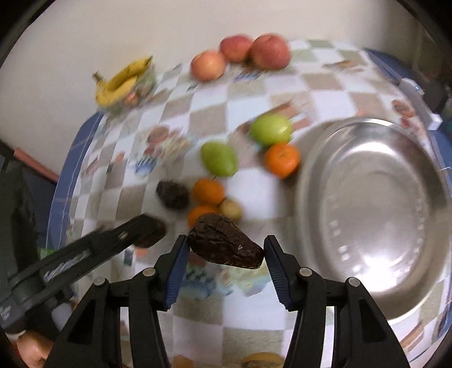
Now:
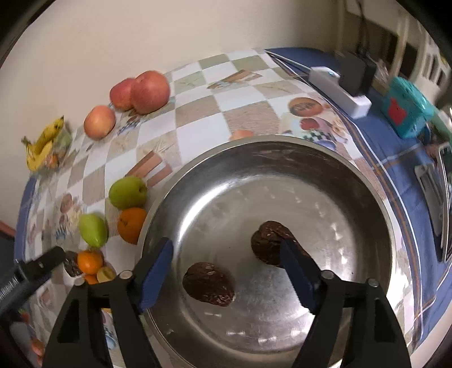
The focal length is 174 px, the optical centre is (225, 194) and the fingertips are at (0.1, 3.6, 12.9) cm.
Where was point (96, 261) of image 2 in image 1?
[221, 191]
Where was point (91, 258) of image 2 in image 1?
[217, 187]
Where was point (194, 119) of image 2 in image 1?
[326, 88]
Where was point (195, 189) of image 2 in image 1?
[349, 141]
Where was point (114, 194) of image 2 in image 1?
[257, 128]
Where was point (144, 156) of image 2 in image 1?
[280, 104]
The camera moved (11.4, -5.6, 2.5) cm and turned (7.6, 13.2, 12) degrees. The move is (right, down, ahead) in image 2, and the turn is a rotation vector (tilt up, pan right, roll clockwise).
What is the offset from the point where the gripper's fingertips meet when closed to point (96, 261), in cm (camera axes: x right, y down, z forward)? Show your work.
Same point in image 1: (221, 191)
Lens distortion: too large to triangulate
Depth by eye ~ 15.8 cm
Right of the camera ~ -15.8 cm
Down from the camera ~ 8.1 cm
Offset = (right, down, depth) - fingertips = (-15.8, 8.1, 15.8) - (0.1, 3.6, 12.9) = (-15.9, 4.5, 2.9) cm
Would closing now pinch that exact spot? no
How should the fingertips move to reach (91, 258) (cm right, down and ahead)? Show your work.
Same point in image 1: (217, 187)
Lens distortion: too large to triangulate
Depth by eye ~ 15.4 cm
Right of the camera ~ -16.2 cm
Down from the camera ~ 7.7 cm
Offset = (right, down, depth) - fingertips = (-16.2, 7.7, 15.4) - (0.1, 3.6, 12.9) = (-16.3, 4.1, 2.5) cm
Would closing now pinch that exact spot? no
